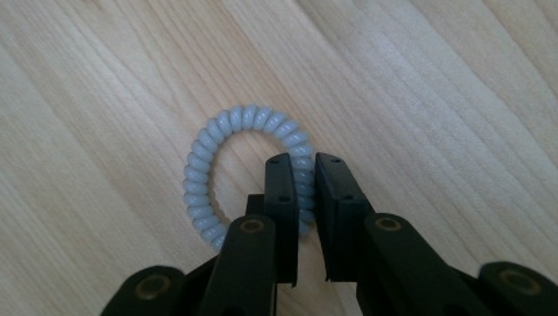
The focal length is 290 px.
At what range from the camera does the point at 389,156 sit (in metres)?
0.111

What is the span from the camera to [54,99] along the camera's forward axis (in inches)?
4.40

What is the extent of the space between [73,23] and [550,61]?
0.179m

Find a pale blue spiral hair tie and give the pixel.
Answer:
(222, 151)

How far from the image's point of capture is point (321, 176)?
0.281 ft

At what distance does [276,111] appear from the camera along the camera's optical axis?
109mm

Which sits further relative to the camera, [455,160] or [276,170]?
[455,160]

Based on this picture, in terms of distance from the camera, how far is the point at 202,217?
97 mm

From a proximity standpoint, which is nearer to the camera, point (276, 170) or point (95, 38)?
point (276, 170)

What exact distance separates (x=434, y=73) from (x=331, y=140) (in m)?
0.046

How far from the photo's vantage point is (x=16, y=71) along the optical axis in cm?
11.2

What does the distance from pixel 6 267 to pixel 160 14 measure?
11.6 cm

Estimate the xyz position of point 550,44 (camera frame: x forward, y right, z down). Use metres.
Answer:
(0.108, 0.100, -0.042)

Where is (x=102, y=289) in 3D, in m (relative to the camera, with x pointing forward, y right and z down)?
(0.114, -0.069, 0.052)

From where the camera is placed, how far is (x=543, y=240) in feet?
0.363

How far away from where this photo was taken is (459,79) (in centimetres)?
10.9

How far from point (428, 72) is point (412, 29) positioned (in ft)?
0.056
